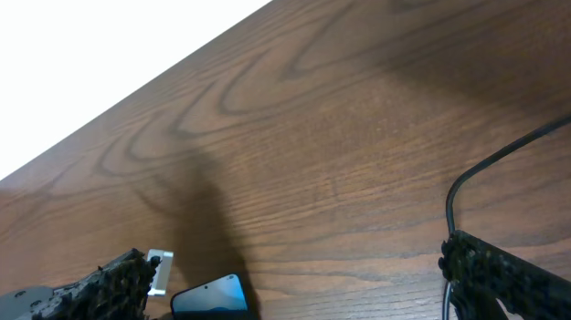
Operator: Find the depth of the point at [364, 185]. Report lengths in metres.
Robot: 0.290m
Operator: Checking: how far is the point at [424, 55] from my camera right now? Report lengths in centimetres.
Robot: 27.8cm
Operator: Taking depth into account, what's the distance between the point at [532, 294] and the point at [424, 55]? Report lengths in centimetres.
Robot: 26.3cm
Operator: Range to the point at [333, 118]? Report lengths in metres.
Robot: 0.315m
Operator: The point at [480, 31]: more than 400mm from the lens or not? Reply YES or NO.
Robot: NO
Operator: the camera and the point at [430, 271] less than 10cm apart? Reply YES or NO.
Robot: NO
